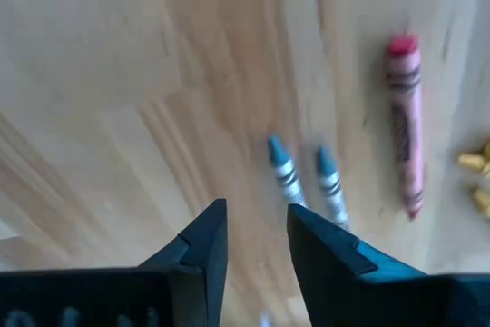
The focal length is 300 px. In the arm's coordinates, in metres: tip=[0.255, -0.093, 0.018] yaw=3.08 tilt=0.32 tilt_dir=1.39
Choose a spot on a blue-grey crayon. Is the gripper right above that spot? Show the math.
Blue-grey crayon: pixel (284, 169)
Where the gripper would land: (262, 166)
Error right in the image ≈ 0.009 m
Error up in the image ≈ 0.001 m
Image right, in the arm's axes = (cos(yaw), sin(yaw)) = (cos(3.08), sin(3.08)) = (-0.998, 0.062)
Image up, in the arm's axes = (-sin(yaw), cos(yaw)) = (-0.062, -0.998)
Move = error right × image right + error up × image up = 0.009 × (-0.998, 0.062) + 0.001 × (-0.062, -0.998) = (-0.009, 0.000) m
Goal = tip + move = (0.255, -0.093) + (-0.009, 0.000) = (0.246, -0.093) m
Distance to move = √((-0.009)² + 0.000²) = 0.009 m
Lined up (within 0.02 m)? 0.009 < 0.02, so yes
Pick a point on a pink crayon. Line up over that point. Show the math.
Pink crayon: pixel (404, 57)
Where the gripper would land: (262, 166)
Error right in the image ≈ 0.043 m
Error up in the image ≈ 0.050 m
Image right, in the arm's axes = (cos(yaw), sin(yaw)) = (cos(3.08), sin(3.08)) = (-0.998, 0.062)
Image up, in the arm's axes = (-sin(yaw), cos(yaw)) = (-0.062, -0.998)
Move = error right × image right + error up × image up = 0.043 × (-0.998, 0.062) + 0.050 × (-0.062, -0.998) = (-0.046, -0.047) m
Goal = tip + move = (0.255, -0.093) + (-0.046, -0.047) = (0.209, -0.140) m
Distance to move = √((-0.046)² + (-0.047)²) = 0.066 m
Lined up already (within 0.02 m)? 0.066 ≥ 0.02, so no
